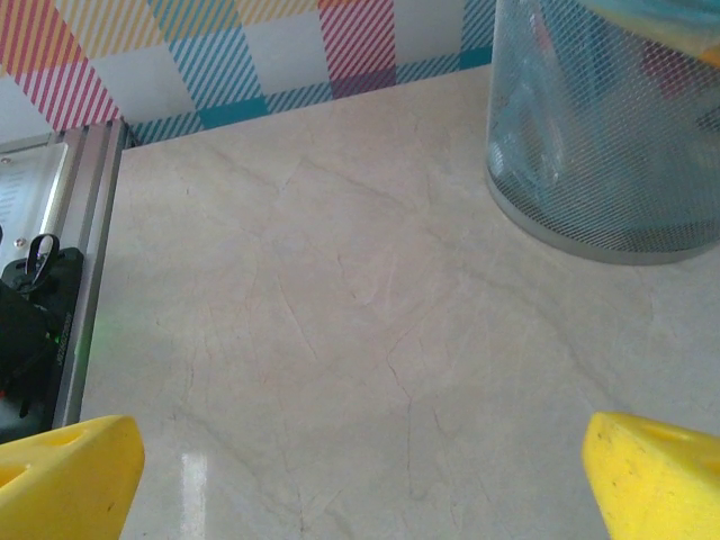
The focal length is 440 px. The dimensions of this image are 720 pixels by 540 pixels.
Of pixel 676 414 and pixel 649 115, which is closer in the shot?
pixel 649 115

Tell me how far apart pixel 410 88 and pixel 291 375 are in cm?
36.4

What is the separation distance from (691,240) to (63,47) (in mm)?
621

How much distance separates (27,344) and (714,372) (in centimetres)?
47.9

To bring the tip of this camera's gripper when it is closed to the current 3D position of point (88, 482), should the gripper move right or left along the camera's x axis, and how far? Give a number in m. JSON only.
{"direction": "left", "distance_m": 0.048}

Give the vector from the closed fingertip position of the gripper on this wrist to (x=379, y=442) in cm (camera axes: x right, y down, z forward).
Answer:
(1.5, 7.5, 19.1)

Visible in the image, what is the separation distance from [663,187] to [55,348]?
45.1 centimetres

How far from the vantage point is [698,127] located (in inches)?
9.29

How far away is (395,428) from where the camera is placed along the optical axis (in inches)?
11.33

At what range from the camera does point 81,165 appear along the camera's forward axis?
0.498 meters

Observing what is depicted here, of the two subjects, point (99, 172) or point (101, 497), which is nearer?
point (101, 497)

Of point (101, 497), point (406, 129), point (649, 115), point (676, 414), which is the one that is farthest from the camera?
point (406, 129)

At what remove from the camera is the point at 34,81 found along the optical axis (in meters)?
0.492

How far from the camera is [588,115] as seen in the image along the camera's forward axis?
264mm

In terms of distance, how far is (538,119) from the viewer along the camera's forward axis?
11.76 inches

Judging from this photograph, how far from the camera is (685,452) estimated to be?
7.1 cm

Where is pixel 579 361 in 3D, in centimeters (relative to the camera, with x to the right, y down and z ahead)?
(15.4, 6.2, 30.0)

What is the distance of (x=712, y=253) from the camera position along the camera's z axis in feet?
1.111

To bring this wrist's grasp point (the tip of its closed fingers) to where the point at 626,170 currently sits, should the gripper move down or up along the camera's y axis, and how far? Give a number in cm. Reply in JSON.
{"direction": "up", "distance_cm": 9.9}

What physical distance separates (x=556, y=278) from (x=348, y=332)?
16.6 cm

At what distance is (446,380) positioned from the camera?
303 mm

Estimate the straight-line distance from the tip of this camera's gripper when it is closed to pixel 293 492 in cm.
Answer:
21.0

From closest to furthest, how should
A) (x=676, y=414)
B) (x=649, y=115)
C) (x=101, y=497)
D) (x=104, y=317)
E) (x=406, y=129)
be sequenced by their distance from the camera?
1. (x=101, y=497)
2. (x=649, y=115)
3. (x=676, y=414)
4. (x=104, y=317)
5. (x=406, y=129)

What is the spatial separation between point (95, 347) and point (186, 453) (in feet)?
0.420

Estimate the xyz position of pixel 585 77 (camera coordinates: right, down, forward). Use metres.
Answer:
(0.131, -0.110, 0.248)

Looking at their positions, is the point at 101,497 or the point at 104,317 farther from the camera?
the point at 104,317

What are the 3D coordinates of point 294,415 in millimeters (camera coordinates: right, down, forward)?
(-41, 98, 301)
